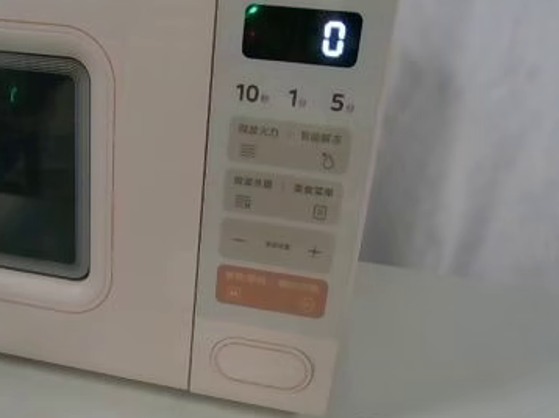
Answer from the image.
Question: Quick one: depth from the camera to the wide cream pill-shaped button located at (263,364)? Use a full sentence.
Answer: Seen from the camera, the wide cream pill-shaped button located at (263,364) lies at a depth of 346 mm.

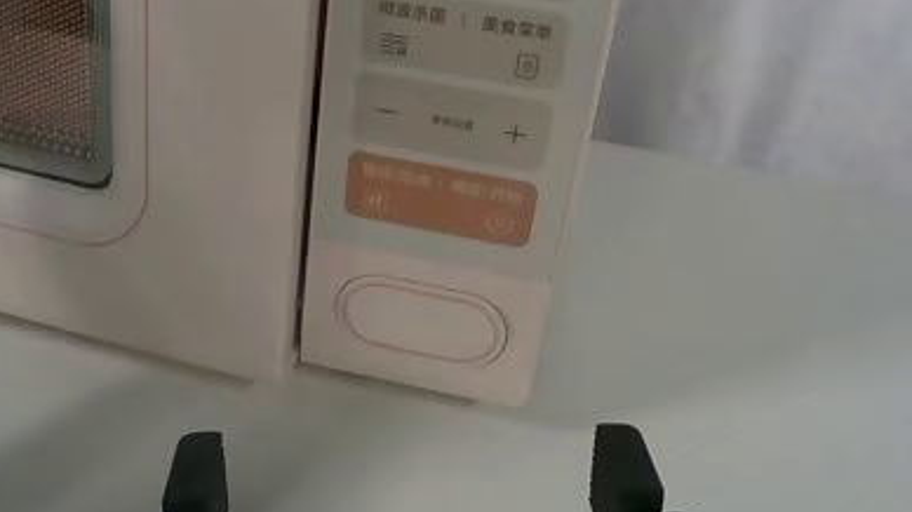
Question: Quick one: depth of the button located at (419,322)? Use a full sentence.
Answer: Seen from the camera, the button located at (419,322) lies at a depth of 309 mm.

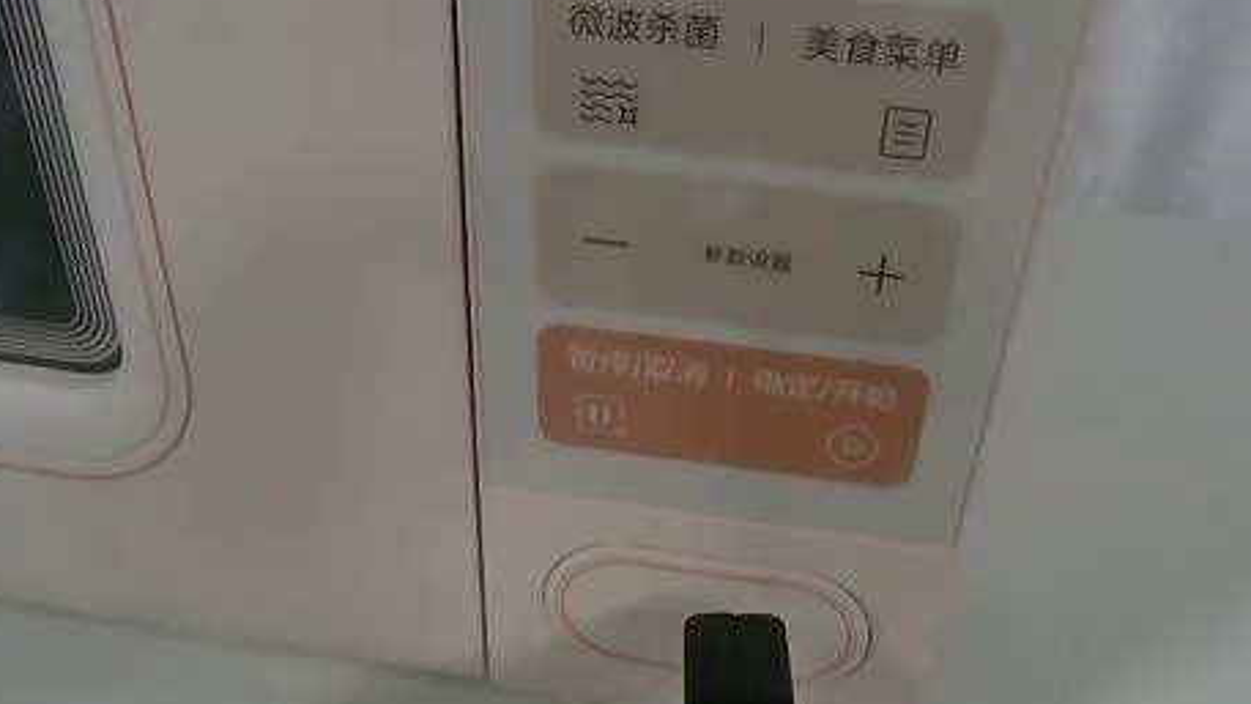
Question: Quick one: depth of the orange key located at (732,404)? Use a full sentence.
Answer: Seen from the camera, the orange key located at (732,404) lies at a depth of 165 mm.

